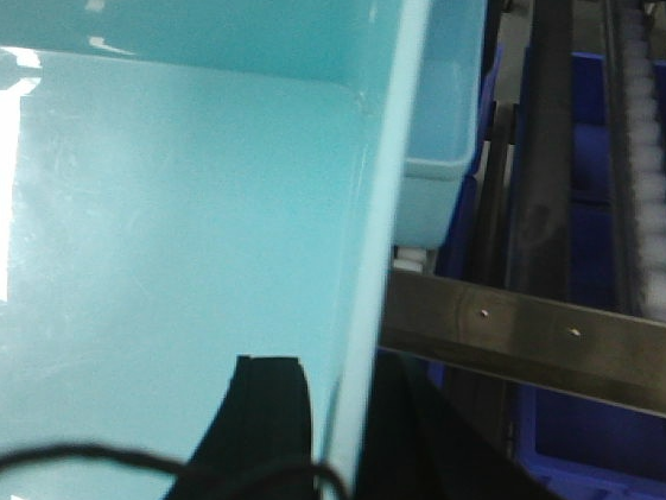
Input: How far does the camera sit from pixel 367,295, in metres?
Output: 0.098 metres
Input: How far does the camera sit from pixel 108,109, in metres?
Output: 0.210 metres
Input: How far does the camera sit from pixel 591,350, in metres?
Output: 0.392 metres
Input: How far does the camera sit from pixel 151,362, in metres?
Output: 0.197 metres
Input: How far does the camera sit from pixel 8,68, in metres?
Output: 0.213 metres
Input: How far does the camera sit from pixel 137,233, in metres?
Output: 0.203 metres
